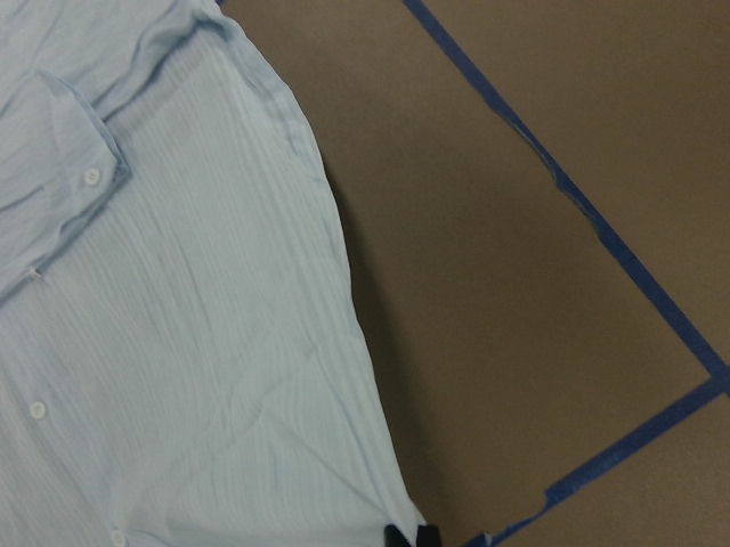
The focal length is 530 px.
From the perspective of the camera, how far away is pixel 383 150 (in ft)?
1.132

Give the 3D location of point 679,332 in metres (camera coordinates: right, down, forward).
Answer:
(0.178, 0.034, 0.299)

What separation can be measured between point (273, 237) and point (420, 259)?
0.326 ft

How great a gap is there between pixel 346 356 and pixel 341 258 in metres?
0.063

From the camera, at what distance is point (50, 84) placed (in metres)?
0.400

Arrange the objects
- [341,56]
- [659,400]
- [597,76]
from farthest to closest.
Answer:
[341,56], [597,76], [659,400]

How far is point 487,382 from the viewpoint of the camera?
12.45 inches

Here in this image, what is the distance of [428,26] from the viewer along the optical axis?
0.348 m

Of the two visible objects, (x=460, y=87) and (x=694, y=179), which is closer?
(x=694, y=179)

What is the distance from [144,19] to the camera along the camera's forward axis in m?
0.380

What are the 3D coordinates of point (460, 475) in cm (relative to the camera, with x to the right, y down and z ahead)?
(5.6, 12.1, 31.3)

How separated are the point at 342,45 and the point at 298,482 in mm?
286

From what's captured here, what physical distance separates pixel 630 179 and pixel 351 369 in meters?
0.201

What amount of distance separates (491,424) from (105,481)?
0.849 ft

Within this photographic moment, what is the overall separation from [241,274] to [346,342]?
88 mm

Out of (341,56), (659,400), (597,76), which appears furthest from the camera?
(341,56)

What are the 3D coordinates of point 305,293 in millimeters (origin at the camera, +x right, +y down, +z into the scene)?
(-39, 14, 337)

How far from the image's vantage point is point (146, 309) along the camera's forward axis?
364 mm

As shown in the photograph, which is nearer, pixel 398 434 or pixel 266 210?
pixel 398 434

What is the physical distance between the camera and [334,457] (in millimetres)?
313

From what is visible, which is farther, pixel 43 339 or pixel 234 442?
pixel 43 339

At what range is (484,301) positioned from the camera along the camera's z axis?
322mm

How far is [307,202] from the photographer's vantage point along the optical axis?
0.350 meters
